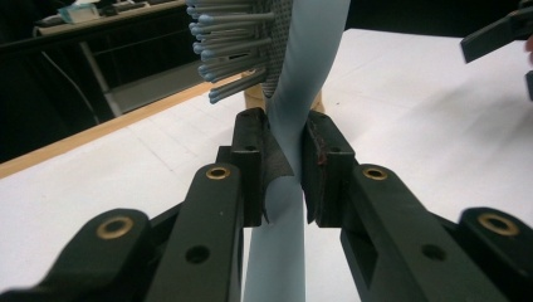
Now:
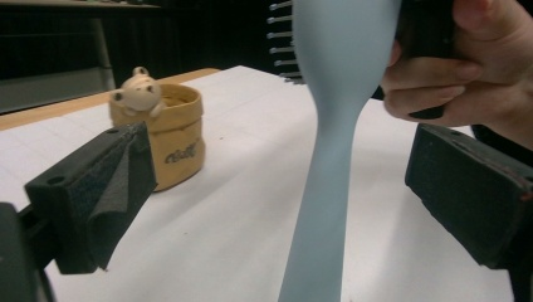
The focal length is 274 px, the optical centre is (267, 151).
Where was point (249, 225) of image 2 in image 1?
hidden
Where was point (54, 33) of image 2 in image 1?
[184, 29]
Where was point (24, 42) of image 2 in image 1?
[165, 41]
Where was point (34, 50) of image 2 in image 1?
[171, 47]
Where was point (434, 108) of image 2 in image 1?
out of view
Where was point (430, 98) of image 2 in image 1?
out of view
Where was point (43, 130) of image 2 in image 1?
[191, 107]
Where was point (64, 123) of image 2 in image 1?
[204, 101]
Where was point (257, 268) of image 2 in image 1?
hidden
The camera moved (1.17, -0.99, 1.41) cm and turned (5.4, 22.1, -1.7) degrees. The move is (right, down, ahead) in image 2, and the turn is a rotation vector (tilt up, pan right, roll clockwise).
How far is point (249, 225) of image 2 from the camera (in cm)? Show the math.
In image 1: hidden, so can't triangulate
Depth by eye ≈ 22.2 cm
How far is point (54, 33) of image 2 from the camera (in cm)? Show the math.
In image 1: (184, 29)
Lens distortion: small
With the camera's turn undone = (184, 29) rotated by (-5.4, -22.1, 1.7) degrees = (57, 32)
Shift in x = 57 - 54 = 3 px, too small to triangulate
Depth by eye ≈ 140.6 cm
